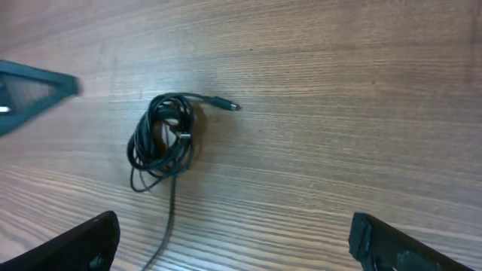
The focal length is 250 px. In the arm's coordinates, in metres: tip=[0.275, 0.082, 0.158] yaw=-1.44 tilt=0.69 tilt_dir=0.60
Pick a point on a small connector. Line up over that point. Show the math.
Small connector: at (220, 102)
Spot straight below the gripper: (296, 197)
Error right in the image ≈ -0.088 m
Error up in the image ≈ 0.110 m
Image right, in the arm's axes = (cos(yaw), sin(yaw)) = (cos(-1.44), sin(-1.44)) = (0.130, -0.991)
Image up, in the arm's axes = (-sin(yaw), cos(yaw)) = (0.991, 0.130)
Move = error right * image right + error up * image up = -0.088 * (0.130, -0.991) + 0.110 * (0.991, 0.130) = (0.098, 0.102) m
New position = tip + move = (0.275, 0.082) + (0.098, 0.102) = (0.373, 0.184) m
Length of the move = sqrt(0.098^2 + 0.102^2) = 0.141 m
Lined up already (within 0.02 m)? 0.141 >= 0.02, so no
